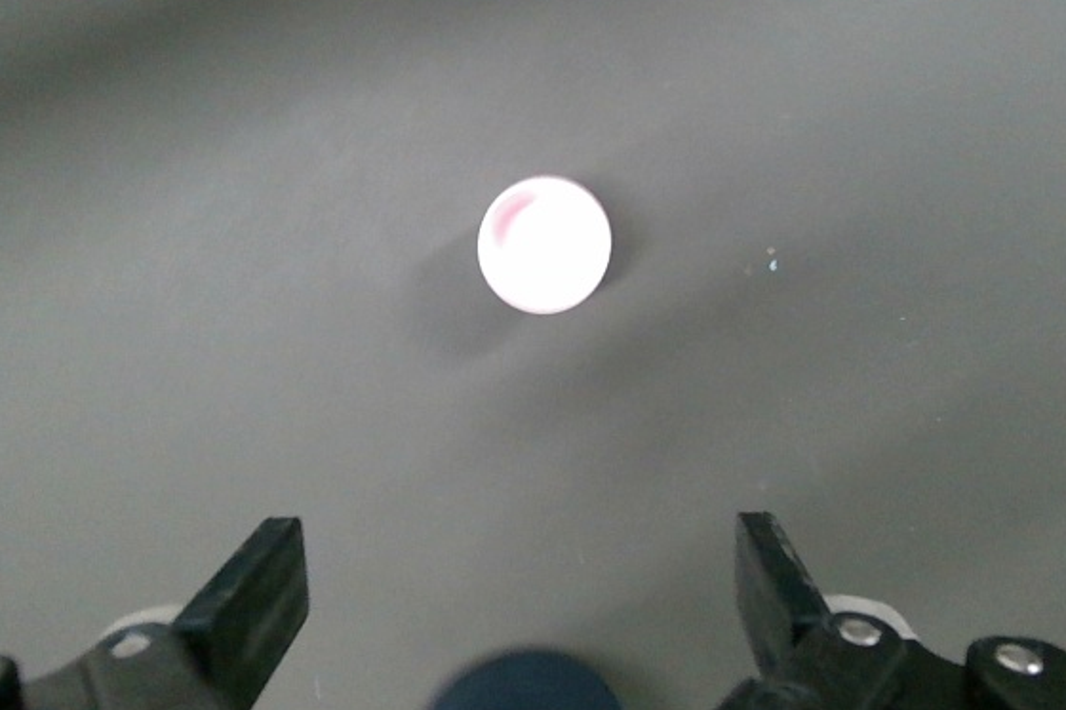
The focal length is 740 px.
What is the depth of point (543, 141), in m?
0.498
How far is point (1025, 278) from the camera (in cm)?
55.5
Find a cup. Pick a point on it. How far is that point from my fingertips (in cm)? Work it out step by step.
Where the fingertips would meet: at (523, 562), depth ≈ 16.4 cm
Cup: at (547, 248), depth ≈ 44.8 cm
Forward = object depth - fingertip depth = 44.8 - 16.4 = 28.4 cm
Right of the fingertips ≈ -0.3 cm
Down from the fingertips ≈ -8.4 cm
Distance = √(forward² + right² + down²) = √(28.4² + (-0.3)² + (-8.4)²) = 29.6 cm
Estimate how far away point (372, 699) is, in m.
0.535
